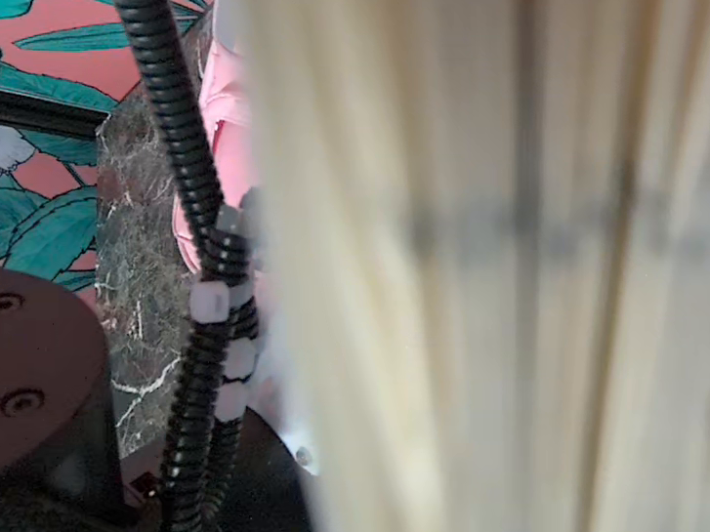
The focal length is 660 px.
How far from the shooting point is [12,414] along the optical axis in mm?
135

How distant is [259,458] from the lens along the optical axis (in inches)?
8.48

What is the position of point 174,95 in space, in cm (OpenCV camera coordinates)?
(-3.6, -3.4, 15.2)

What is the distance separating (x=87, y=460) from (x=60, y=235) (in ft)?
2.733

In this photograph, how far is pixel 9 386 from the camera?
0.457 feet

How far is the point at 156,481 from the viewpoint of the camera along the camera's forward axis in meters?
0.196

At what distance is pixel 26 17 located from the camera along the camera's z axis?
75.4 centimetres

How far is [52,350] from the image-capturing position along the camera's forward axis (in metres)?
0.145

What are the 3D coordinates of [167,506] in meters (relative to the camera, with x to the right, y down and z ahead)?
(-0.042, 0.054, 0.179)

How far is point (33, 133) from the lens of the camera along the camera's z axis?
92.1 centimetres

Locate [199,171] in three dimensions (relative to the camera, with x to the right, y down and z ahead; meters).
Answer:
(-0.033, -0.020, 0.162)

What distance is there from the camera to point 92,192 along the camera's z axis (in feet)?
3.122

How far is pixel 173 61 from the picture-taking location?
14.9 centimetres
